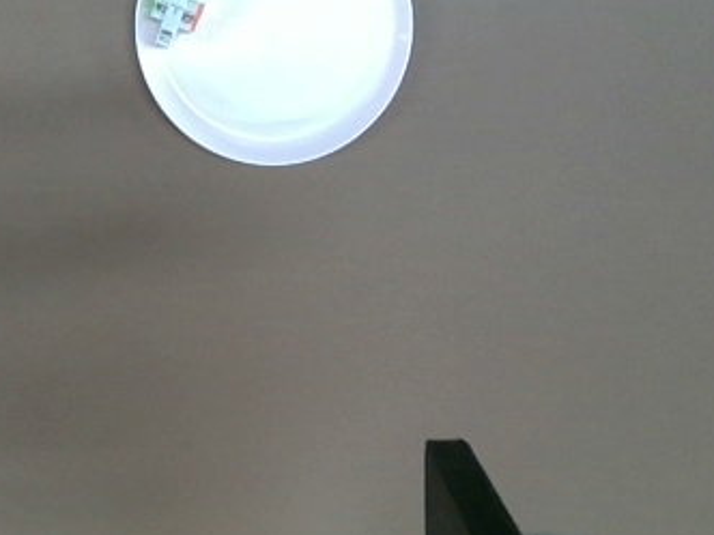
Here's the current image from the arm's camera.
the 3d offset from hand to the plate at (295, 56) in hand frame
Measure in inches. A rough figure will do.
Right: 2 in / up: 3 in / forward: 16 in
